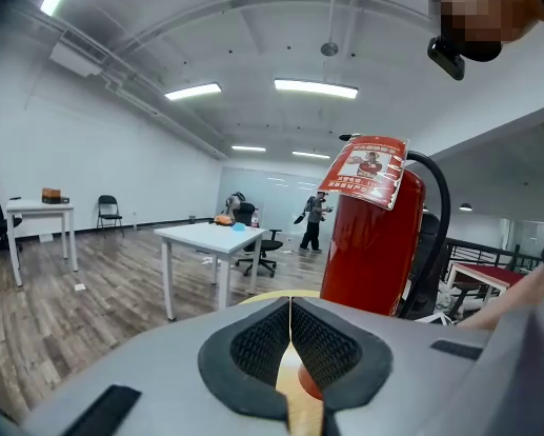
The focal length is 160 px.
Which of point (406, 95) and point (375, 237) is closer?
point (375, 237)

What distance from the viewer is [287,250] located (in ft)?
12.870

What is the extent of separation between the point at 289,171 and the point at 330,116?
8.629ft

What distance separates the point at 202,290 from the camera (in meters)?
1.716

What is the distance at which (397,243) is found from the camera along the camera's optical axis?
16.5cm

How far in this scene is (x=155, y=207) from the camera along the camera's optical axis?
158.31 inches

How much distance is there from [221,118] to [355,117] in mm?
4162

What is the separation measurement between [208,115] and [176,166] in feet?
6.454

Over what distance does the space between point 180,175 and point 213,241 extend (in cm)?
485.0

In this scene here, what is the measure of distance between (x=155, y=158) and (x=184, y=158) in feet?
3.880

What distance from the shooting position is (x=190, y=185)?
537.7 centimetres

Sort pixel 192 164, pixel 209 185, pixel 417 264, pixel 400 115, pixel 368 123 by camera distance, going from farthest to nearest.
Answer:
pixel 209 185, pixel 192 164, pixel 368 123, pixel 400 115, pixel 417 264

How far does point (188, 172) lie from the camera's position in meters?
5.167

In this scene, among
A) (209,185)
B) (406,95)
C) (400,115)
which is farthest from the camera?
(209,185)

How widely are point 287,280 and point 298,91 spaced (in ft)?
12.982

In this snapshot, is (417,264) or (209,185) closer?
(417,264)

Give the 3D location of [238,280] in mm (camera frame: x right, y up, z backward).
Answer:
(-467, -848, -2071)

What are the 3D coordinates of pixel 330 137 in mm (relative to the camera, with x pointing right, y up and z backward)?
(2017, 2852, -4983)

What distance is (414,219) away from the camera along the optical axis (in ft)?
0.525

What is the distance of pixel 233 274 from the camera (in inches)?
87.84

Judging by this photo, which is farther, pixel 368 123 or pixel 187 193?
pixel 187 193

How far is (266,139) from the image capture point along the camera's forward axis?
239.04 inches

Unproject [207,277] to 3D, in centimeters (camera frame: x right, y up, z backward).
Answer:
(-88.2, -80.2, -203.8)
